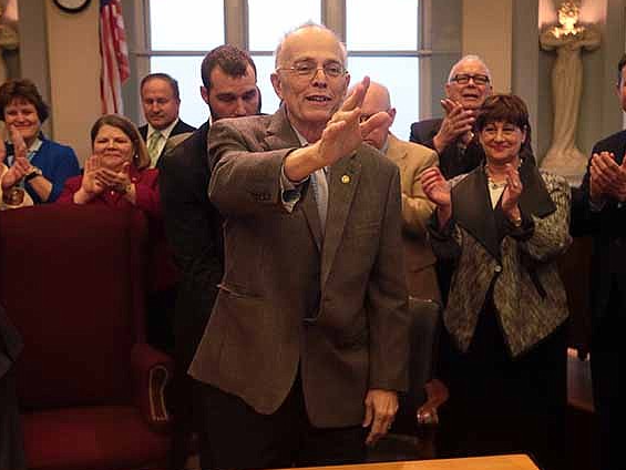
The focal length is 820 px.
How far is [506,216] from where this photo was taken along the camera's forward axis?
8.16 ft

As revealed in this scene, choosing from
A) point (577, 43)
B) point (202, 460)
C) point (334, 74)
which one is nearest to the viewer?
point (334, 74)

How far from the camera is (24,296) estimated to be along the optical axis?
107 inches

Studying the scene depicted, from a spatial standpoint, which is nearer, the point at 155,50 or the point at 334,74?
the point at 334,74

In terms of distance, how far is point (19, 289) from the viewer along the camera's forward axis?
106 inches

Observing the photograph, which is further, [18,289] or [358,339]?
[18,289]

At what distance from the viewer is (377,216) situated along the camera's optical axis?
1839 mm

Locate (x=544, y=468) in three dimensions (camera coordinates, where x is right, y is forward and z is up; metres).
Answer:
(0.75, 2.68, -0.76)

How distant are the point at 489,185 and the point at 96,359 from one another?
142 cm

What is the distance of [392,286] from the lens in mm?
1898

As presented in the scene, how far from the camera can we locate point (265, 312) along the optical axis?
5.85 feet

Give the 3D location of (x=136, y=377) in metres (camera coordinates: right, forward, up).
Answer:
(-0.57, 2.65, -0.46)

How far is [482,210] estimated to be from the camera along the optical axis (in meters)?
2.55

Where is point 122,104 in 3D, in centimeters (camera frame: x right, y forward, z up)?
(-157, 678, 107)

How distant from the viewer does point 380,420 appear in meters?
1.88

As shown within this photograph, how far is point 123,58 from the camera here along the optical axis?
660 centimetres

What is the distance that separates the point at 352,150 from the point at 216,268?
95 centimetres

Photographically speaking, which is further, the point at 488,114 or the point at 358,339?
the point at 488,114

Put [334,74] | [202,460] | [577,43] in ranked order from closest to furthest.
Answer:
[334,74], [202,460], [577,43]

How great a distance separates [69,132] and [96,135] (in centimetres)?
412

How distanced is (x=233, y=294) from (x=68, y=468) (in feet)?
3.01

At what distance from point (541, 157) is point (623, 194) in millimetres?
5303

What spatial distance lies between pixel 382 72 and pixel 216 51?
18.9 feet
